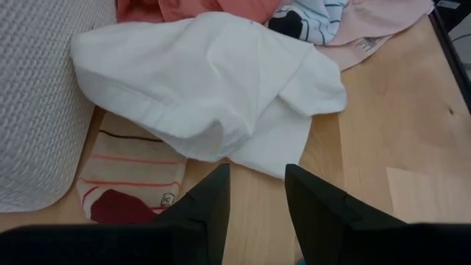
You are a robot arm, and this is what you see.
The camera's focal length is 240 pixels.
The camera sees the white garment located at 192,74 at a depth of 177 mm.
